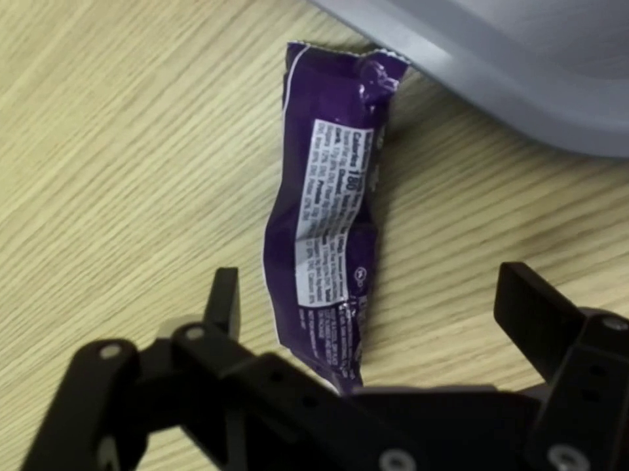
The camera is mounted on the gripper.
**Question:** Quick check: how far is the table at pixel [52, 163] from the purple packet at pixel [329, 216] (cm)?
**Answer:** approx. 14.2cm

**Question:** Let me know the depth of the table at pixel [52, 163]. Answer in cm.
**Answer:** approx. 21.8cm

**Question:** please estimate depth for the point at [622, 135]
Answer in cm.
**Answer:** approx. 14.5cm

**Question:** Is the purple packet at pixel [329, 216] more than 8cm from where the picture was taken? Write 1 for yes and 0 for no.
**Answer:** 1

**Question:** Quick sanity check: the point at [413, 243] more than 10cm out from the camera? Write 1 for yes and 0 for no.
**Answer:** 1

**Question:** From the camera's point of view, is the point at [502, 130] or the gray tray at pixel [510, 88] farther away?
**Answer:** the point at [502, 130]

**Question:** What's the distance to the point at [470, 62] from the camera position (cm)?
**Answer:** approx. 14.6cm

